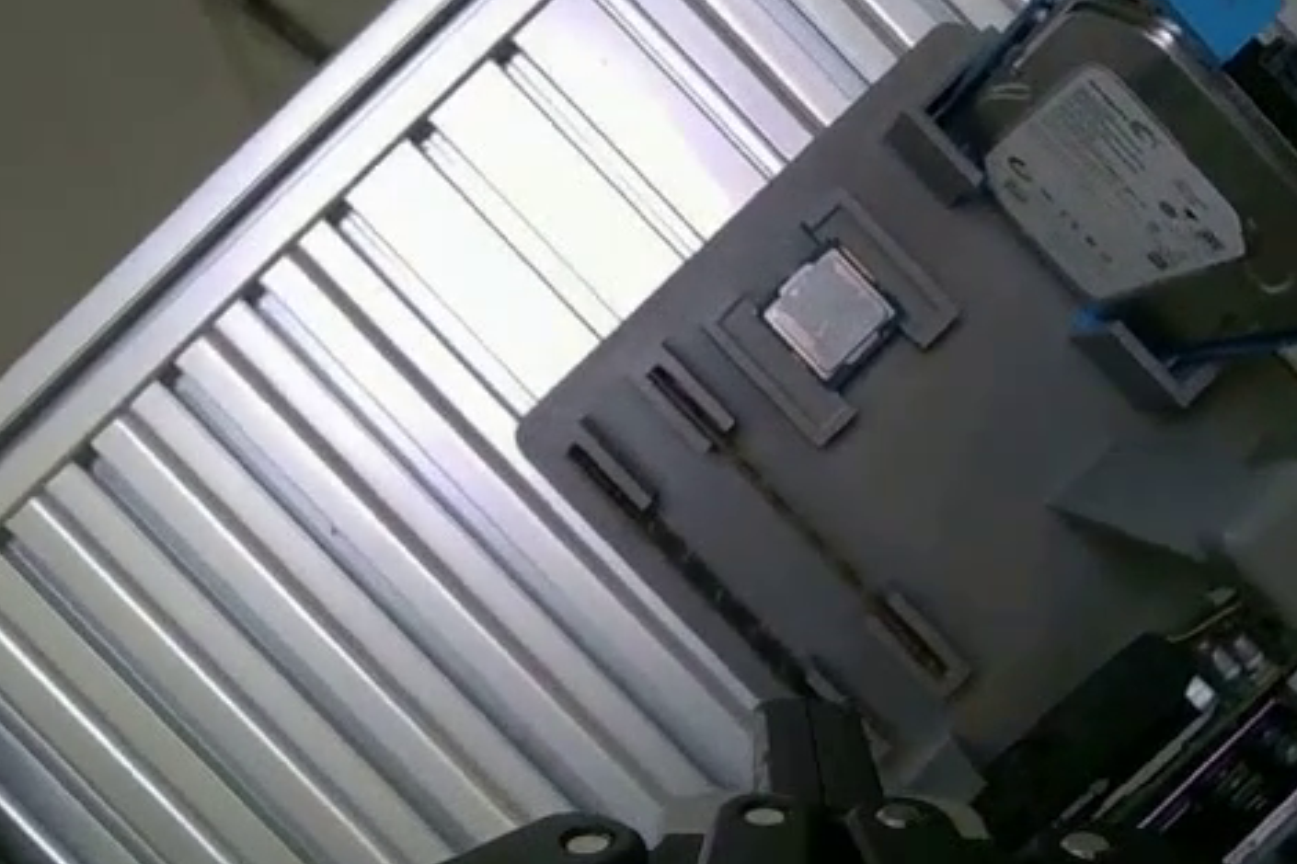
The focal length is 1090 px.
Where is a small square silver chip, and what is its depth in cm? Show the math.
Position in the image: (829, 316)
Edges: (793, 274), (867, 352)
Size in pixels = √((867 − 793)² + (352 − 274)²) = 108 px
True size ≈ 3.5 cm
Distance = focal length × true size ÷ size in pixels = 1090 × 3.5 ÷ 108 = 35.3 cm
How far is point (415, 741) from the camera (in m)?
0.37
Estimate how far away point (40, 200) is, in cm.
102.4
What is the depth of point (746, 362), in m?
0.35
